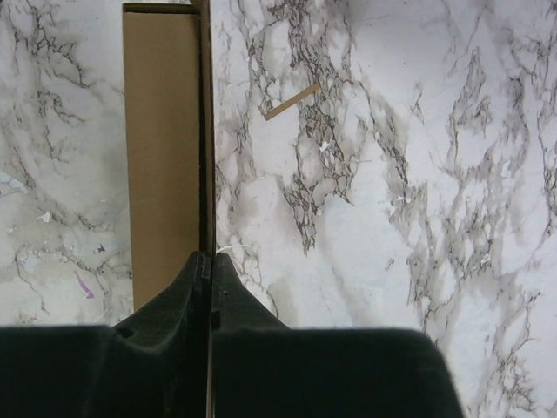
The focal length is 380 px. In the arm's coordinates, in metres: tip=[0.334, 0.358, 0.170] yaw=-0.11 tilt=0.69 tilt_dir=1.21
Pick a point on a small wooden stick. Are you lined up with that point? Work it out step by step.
Small wooden stick: at (312, 87)
Spot straight below the gripper: (206, 245)
Error right in the picture ≈ 0.104 m
Error up in the picture ≈ 0.081 m
Picture right, in the arm's axes = (cos(yaw), sin(yaw)) = (cos(-0.11), sin(-0.11)) = (0.994, -0.110)
Picture up, in the arm's axes = (-sin(yaw), cos(yaw)) = (0.110, 0.994)
Move = error right × picture right + error up × picture up = 0.104 × (0.994, -0.110) + 0.081 × (0.110, 0.994) = (0.112, 0.069) m
Goal = tip + move = (0.334, 0.358) + (0.112, 0.069) = (0.446, 0.427) m
Distance to move = √(0.112² + 0.069²) = 0.132 m
Lined up (within 0.02 m)? 0.132 ≥ 0.02, so no
